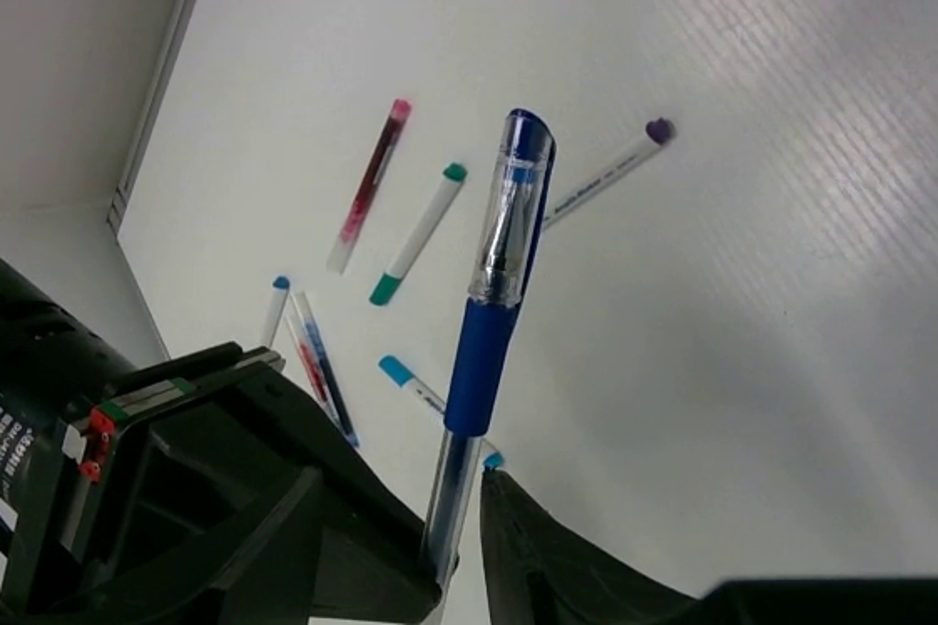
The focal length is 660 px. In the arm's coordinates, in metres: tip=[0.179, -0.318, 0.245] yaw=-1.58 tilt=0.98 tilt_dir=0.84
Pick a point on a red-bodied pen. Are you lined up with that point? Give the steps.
Red-bodied pen: at (398, 112)
Where the gripper would land if lowered vertically: (435, 469)
Gap right in the image ≈ -0.254 m
Gap up in the image ≈ 0.121 m
Image right, in the arm's axes = (cos(yaw), sin(yaw)) = (cos(-1.58), sin(-1.58)) = (-0.009, -1.000)
Image up, in the arm's axes = (-sin(yaw), cos(yaw)) = (1.000, -0.009)
Move = gap right · image right + gap up · image up = -0.254 · (-0.009, -1.000) + 0.121 · (1.000, -0.009) = (0.123, 0.253) m
New position = tip + move = (0.179, -0.318) + (0.123, 0.253) = (0.302, -0.065) m
Distance to move = √(0.123² + 0.253²) = 0.281 m
Lined up (within 0.02 m)? 0.281 ≥ 0.02, so no
